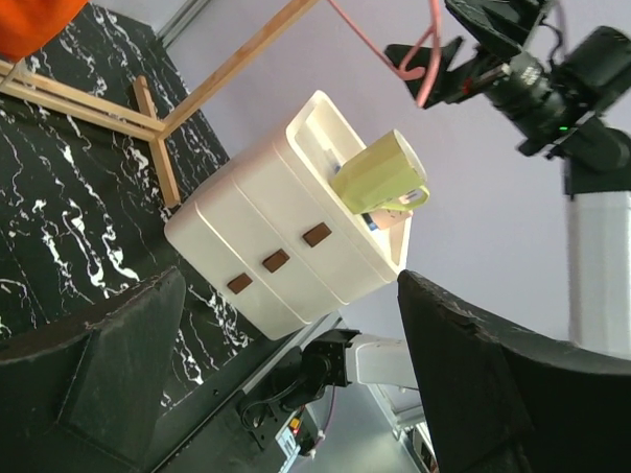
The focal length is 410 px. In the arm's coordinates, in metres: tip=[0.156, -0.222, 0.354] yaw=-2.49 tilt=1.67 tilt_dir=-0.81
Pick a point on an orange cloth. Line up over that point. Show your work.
Orange cloth: pixel (15, 10)
Spot straight below the gripper: left of the image
Error right in the image ≈ -0.159 m (as if seen from straight overhead; perspective puts the point's pixel right of the landing spot)
Error up in the image ≈ 0.205 m
Image right, in the arm's axes = (cos(yaw), sin(yaw)) = (cos(-2.49), sin(-2.49)) = (-0.795, -0.606)
Image up, in the arm's axes = (-sin(yaw), cos(yaw)) = (0.606, -0.795)
Move = error right × image right + error up × image up = -0.159 × (-0.795, -0.606) + 0.205 × (0.606, -0.795) = (0.251, -0.067) m
New position = tip + move = (0.156, -0.222) + (0.251, -0.067) = (0.407, -0.289) m
Distance to move = √(0.251² + (-0.067)²) = 0.260 m
Lined up to begin with (within 0.02 m)? 0.260 ≥ 0.02, so no
